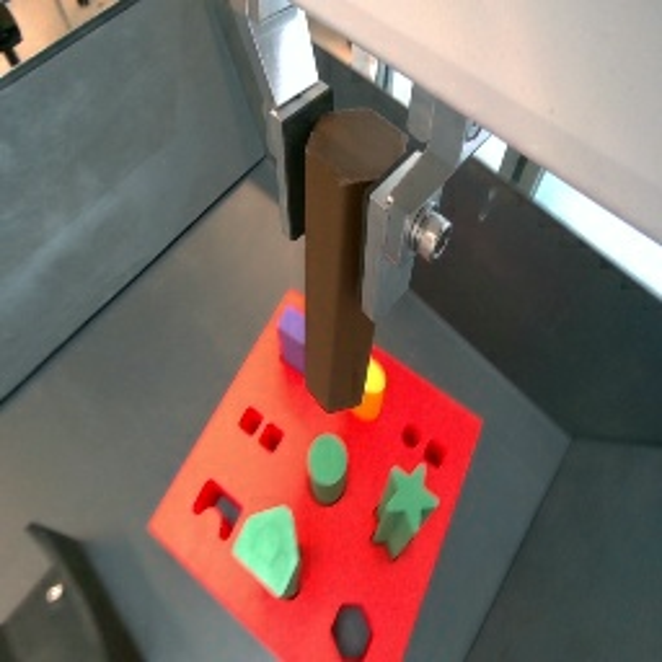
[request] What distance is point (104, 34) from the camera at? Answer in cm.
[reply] 49.5cm
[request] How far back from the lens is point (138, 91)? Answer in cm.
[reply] 51.6cm
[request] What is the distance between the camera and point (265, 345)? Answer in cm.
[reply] 43.1cm
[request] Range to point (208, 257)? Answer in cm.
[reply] 53.9cm
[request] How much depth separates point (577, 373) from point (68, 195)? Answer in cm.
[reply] 8.3cm
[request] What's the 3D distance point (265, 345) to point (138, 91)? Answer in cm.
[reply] 31.2cm
